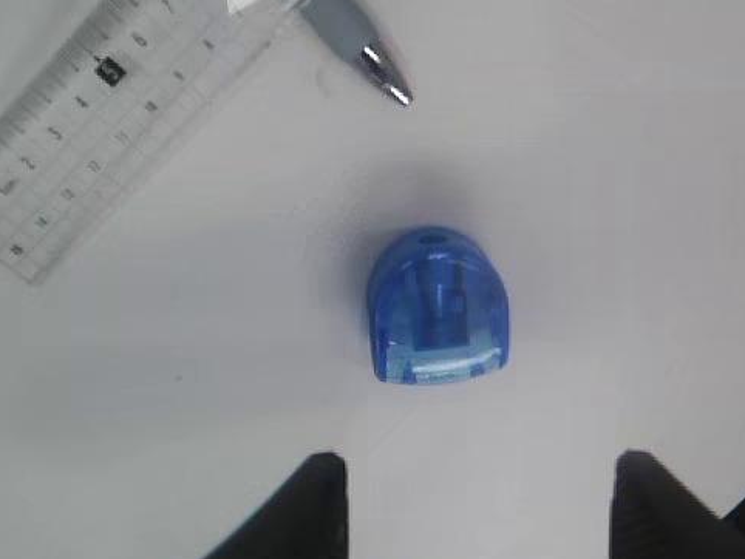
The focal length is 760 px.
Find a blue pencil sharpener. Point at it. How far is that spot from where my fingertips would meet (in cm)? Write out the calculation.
Where the fingertips would meet: at (483, 507), depth: about 12.0 cm
Blue pencil sharpener: at (438, 298), depth: about 18.8 cm
Forward = object depth - fingertip depth = 18.8 - 12.0 = 6.8 cm
Right of the fingertips: about -1.0 cm
Down from the fingertips: about -3.4 cm
Straight-line distance = sqrt(forward^2 + right^2 + down^2) = sqrt(6.8^2 + (-1.0)^2 + (-3.4)^2) = 7.7 cm
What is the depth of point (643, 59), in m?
0.194
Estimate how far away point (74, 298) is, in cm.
19.0
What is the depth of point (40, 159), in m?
0.176
